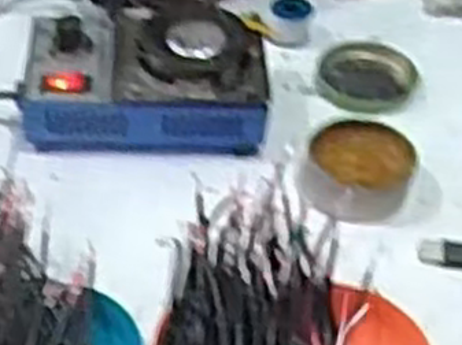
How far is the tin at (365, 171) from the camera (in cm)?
60.0
